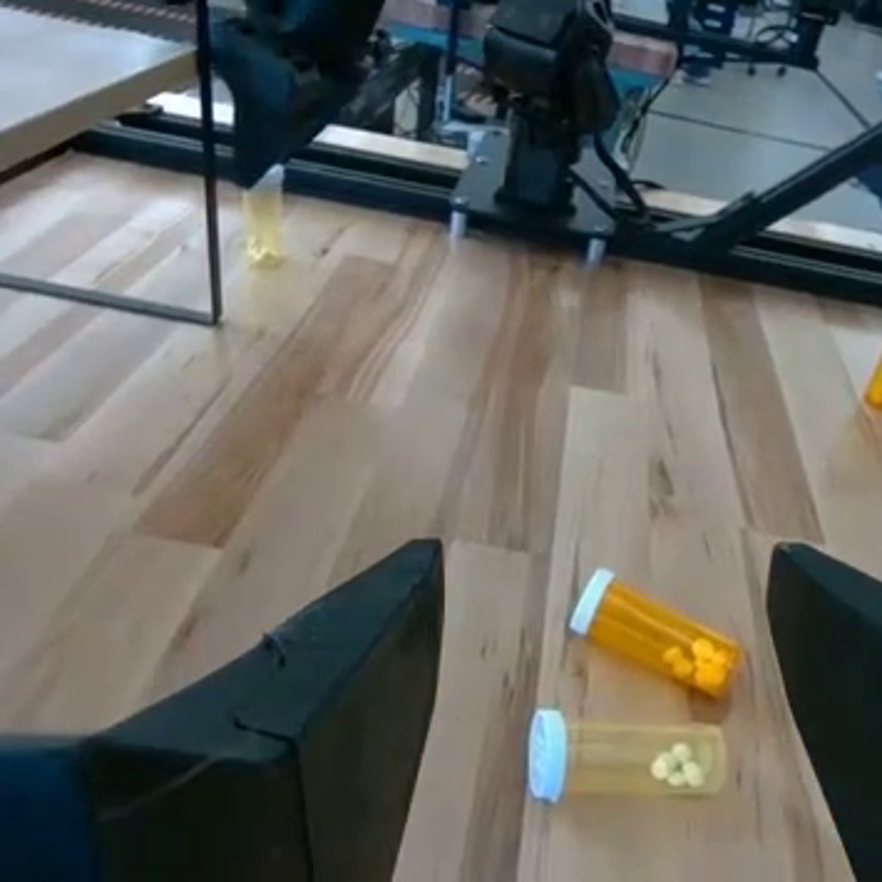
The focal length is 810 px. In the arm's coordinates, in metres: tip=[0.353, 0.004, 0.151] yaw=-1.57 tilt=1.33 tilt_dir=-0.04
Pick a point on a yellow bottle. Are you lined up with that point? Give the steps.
Yellow bottle: at (617, 759)
Spot straight below the gripper: below the image
Gap right in the image ~ 0.036 m
Gap up in the image ~ 0.079 m
Image right, in the arm's axes = (cos(yaw), sin(yaw)) = (cos(-1.57), sin(-1.57)) = (0.001, -1.000)
Image up, in the arm's axes = (-sin(yaw), cos(yaw)) = (1.000, 0.001)
Move = gap right * image right + gap up * image up = 0.036 * (0.001, -1.000) + 0.079 * (1.000, 0.001) = (0.079, -0.036) m
Goal = tip + move = (0.353, 0.004) + (0.079, -0.036) = (0.432, -0.032) m
Length of the move = sqrt(0.079**2 + (-0.036)**2) = 0.087 m
Lined up (within 0.02 m)? 0.087 >= 0.02, so no
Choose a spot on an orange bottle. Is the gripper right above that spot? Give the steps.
Orange bottle: at (657, 639)
Spot straight below the gripper: below the image
Gap right in the image ~ 0.054 m
Gap up in the image ~ 0.130 m
Image right, in the arm's axes = (cos(yaw), sin(yaw)) = (cos(-1.57), sin(-1.57)) = (0.001, -1.000)
Image up, in the arm's axes = (-sin(yaw), cos(yaw)) = (1.000, 0.001)
Move = gap right * image right + gap up * image up = 0.054 * (0.001, -1.000) + 0.130 * (1.000, 0.001) = (0.130, -0.054) m
Goal = tip + move = (0.353, 0.004) + (0.130, -0.054) = (0.483, -0.050) m
Length of the move = sqrt(0.130**2 + (-0.054)**2) = 0.141 m
Lined up (within 0.02 m)? 0.141 >= 0.02, so no
